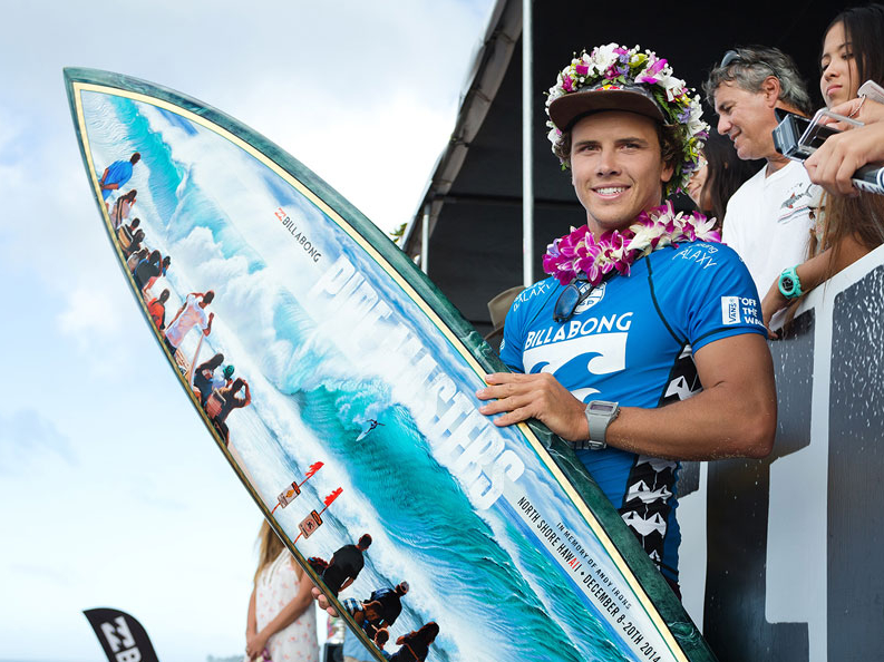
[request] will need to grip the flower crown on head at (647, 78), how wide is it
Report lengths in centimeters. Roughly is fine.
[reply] Approximately 26 centimeters.
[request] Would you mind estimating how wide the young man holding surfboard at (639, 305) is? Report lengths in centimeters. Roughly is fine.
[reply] Just about 39 centimeters.
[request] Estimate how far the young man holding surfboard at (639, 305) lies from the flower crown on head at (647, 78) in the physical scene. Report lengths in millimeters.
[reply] I get 418 millimeters.
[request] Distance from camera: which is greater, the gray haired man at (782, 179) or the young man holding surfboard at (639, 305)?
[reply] the gray haired man
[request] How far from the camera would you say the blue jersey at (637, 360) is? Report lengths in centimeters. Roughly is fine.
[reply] The blue jersey at (637, 360) sits about 200 centimeters away.
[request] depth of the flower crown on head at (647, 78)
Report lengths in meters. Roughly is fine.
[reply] Approximately 2.17 meters.
